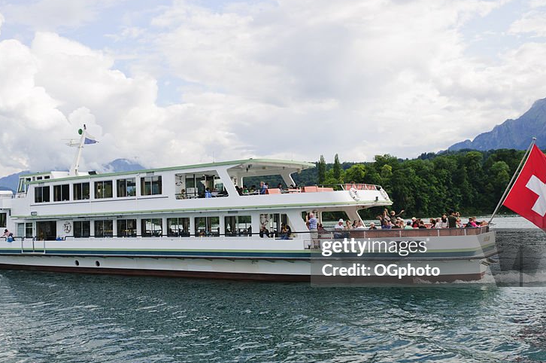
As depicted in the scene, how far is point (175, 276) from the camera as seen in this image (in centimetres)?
2411

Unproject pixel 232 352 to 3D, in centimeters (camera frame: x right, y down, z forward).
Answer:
(-108, 452, 1263)

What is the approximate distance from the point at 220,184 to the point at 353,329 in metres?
12.0

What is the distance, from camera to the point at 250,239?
2224 centimetres

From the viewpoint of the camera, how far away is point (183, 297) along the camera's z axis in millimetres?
19636

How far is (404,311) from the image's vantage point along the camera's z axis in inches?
652

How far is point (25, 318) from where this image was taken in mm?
16848

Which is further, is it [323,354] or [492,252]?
[492,252]

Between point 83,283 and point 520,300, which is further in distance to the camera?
point 83,283

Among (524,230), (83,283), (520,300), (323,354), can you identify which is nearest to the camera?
(323,354)

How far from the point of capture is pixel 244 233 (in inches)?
916

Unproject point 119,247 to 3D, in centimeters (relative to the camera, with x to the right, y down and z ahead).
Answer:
(-822, 353, 2498)

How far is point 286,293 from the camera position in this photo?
65.1ft

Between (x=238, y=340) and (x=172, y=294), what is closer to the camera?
(x=238, y=340)

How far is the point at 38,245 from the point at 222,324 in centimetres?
1722

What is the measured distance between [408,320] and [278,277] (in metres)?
7.86

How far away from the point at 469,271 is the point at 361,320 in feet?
24.8

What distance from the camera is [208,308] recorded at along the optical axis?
57.6 feet

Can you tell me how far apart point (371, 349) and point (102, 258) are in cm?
1765

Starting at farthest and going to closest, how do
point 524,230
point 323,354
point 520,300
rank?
point 524,230 → point 520,300 → point 323,354

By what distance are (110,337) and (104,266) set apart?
12290 millimetres

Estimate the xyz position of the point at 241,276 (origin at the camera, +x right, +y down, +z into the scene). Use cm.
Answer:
(-152, 451, 2280)

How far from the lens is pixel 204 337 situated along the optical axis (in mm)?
14085
